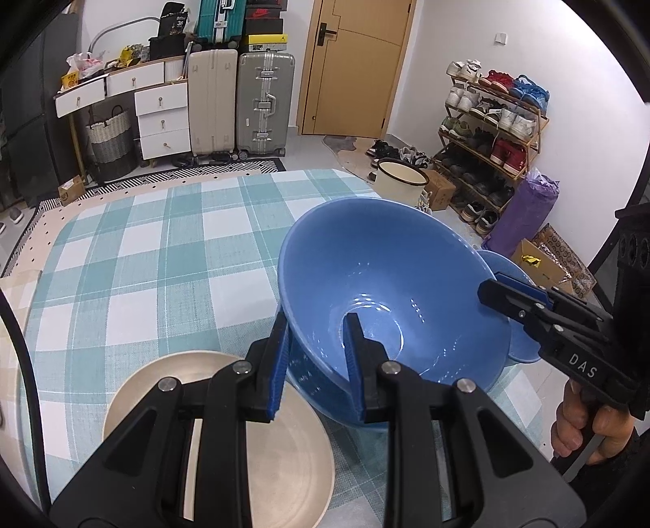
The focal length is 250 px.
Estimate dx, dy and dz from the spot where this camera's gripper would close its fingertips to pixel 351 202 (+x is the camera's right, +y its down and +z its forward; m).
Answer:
(0.028, -0.077, 0.074)

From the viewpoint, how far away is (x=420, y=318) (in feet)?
0.71

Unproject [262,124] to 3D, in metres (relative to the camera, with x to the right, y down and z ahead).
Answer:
(-0.406, -0.936, 1.623)

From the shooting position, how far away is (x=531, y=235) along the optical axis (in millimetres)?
1225

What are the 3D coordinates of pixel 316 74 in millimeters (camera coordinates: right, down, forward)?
(-19, -1687, 1924)

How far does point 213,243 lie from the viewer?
16.29 inches

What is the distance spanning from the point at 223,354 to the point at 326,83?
2508 millimetres

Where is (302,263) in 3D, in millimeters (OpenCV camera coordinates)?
(-11, 7, 175)

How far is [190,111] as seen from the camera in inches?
53.69

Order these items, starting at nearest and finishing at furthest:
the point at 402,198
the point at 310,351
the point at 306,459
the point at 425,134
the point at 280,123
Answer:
the point at 310,351
the point at 306,459
the point at 402,198
the point at 280,123
the point at 425,134

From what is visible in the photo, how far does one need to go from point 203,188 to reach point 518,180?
1777 mm

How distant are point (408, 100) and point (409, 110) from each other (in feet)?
0.41

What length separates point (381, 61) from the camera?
1997 millimetres

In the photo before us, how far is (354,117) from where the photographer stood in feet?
7.86

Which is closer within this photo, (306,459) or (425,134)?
(306,459)

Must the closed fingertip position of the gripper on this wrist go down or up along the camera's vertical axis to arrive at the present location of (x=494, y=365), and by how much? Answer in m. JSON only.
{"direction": "down", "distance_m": 0.046}

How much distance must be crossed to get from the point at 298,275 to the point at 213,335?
199 millimetres

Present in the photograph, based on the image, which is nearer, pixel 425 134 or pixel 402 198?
pixel 402 198

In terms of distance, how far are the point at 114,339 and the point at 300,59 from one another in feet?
7.94

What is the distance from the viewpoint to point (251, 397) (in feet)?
0.23

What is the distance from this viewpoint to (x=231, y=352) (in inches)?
11.15

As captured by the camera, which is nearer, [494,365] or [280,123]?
[494,365]

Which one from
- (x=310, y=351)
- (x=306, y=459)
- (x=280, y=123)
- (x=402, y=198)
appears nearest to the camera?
(x=310, y=351)

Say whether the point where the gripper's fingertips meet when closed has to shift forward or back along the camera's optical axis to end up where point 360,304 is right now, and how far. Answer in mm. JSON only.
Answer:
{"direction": "forward", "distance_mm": 90}

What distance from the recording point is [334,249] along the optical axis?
205mm

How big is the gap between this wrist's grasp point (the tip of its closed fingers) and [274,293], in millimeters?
239

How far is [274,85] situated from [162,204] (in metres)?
1.43
